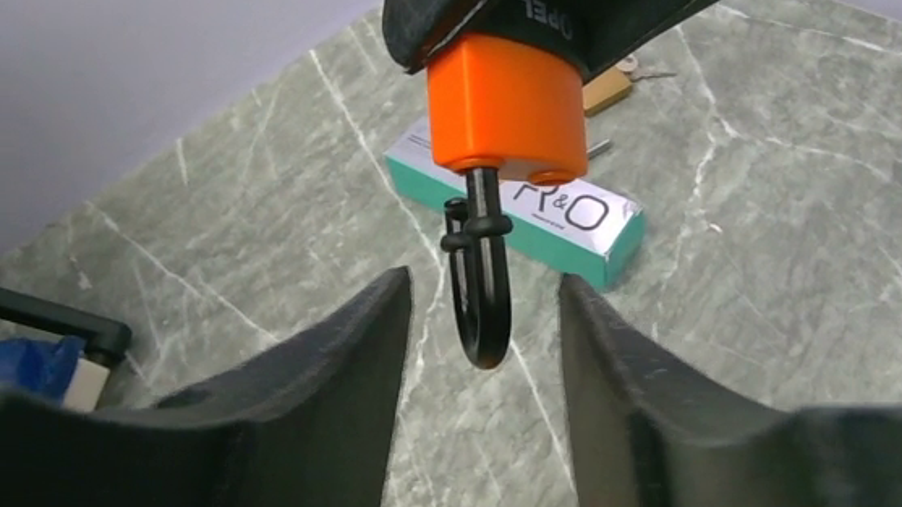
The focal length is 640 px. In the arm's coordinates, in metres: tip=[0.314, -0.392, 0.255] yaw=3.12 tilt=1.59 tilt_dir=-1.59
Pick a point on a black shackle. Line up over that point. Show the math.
Black shackle: at (481, 306)
Spot straight below the gripper: (484, 286)
Offset right in the image ≈ 0.003 m
Offset up in the image ≈ -0.015 m
Image right, in the arm's axes = (cos(yaw), sin(yaw)) = (cos(3.12), sin(3.12)) = (-1.000, 0.022)
Image up, in the arm's axes = (-sin(yaw), cos(yaw)) = (-0.022, -1.000)
Move = offset right · image right + offset up · image up = 0.003 · (-1.000, 0.022) + (-0.015) · (-0.022, -1.000) = (-0.003, 0.015) m
New position = tip + move = (0.314, -0.392) + (-0.003, 0.015) = (0.311, -0.377) m
Length of the move = √((-0.003)² + 0.015²) = 0.015 m
Already lined up (within 0.02 m)? 0.015 < 0.02, so yes
